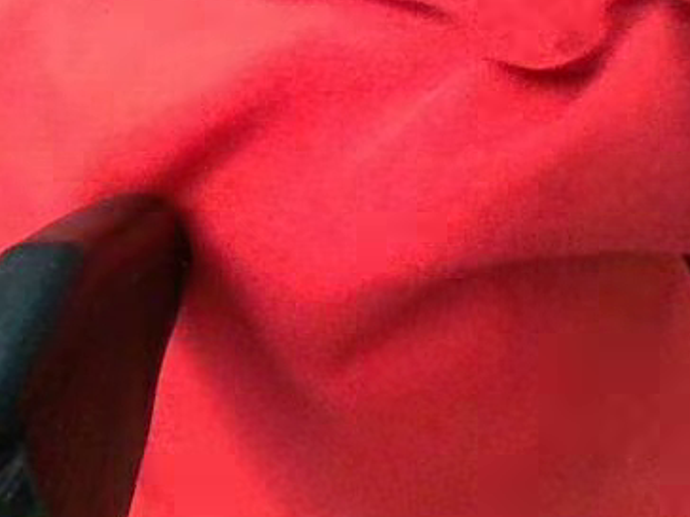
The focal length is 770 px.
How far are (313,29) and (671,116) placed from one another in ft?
0.13

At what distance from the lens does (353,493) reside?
0.11 m

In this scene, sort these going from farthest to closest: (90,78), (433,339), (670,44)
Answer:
1. (90,78)
2. (433,339)
3. (670,44)

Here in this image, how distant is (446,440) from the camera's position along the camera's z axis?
98 millimetres

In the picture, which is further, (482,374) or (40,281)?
(482,374)

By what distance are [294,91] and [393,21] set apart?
0.01m

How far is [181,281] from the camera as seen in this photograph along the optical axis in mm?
96

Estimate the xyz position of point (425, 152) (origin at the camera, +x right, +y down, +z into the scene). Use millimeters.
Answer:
(8, -11, 79)

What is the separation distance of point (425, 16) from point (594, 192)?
0.03 meters

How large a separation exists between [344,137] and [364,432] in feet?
0.13

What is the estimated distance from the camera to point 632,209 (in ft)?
0.23

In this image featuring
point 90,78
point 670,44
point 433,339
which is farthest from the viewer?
point 90,78

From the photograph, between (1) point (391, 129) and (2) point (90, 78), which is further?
(2) point (90, 78)

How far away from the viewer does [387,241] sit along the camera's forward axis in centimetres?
8.1

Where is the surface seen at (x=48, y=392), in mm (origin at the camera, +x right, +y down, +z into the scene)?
(-24, 11, 63)

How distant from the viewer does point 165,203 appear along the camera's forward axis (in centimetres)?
9.4

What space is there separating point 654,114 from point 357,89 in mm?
33

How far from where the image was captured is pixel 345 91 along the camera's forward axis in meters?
0.09

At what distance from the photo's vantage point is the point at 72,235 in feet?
0.25

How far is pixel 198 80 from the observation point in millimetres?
94

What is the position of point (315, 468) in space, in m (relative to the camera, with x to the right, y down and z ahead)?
(-0.004, 0.029, 0.107)

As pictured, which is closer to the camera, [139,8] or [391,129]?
[391,129]
